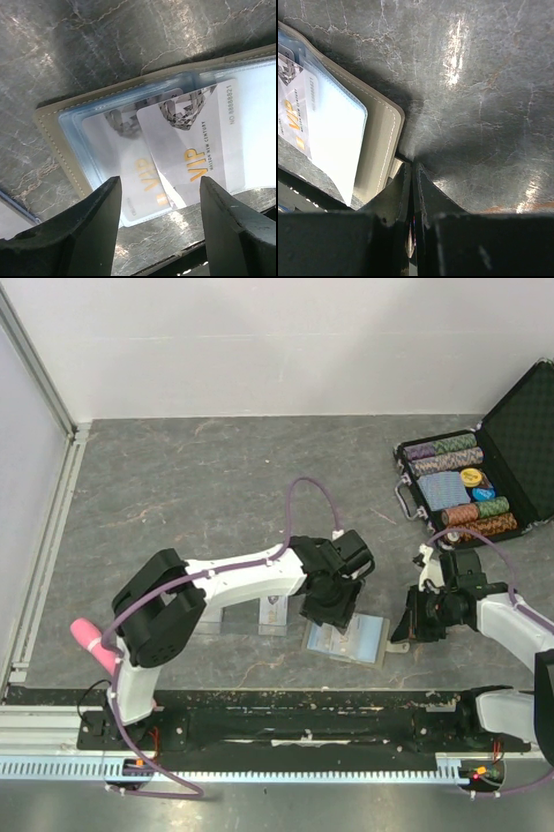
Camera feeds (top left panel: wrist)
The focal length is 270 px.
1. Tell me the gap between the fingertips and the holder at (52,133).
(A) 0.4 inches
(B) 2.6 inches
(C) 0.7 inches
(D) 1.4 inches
B
